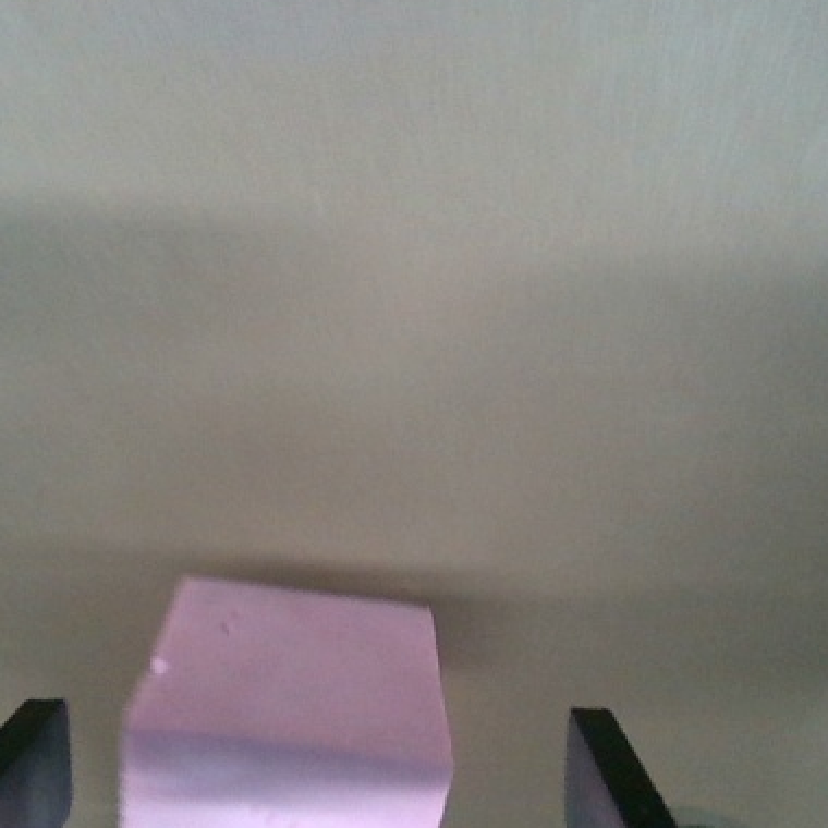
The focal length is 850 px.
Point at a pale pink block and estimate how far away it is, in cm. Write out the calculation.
Location: (286, 731)
Edge pixels: (122, 759), (449, 768)
Apparent size = √((449 - 122)² + (768 - 759)²) = 327 px
True size ≈ 5.9 cm
Depth = focal length × true size / apparent size = 850 × 5.9 / 327 = 15.3 cm
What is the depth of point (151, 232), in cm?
18.3
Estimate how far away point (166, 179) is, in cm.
18.0
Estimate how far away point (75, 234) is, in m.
0.184
